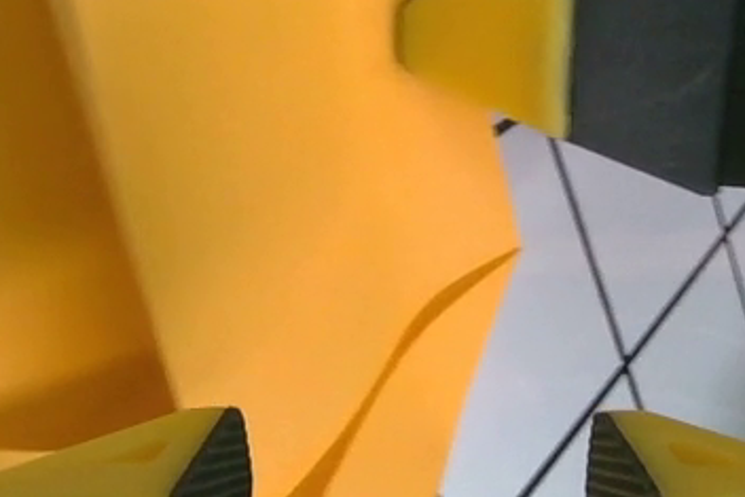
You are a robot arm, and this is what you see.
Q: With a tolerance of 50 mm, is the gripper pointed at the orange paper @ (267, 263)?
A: yes
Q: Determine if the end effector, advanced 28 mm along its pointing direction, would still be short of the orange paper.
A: yes
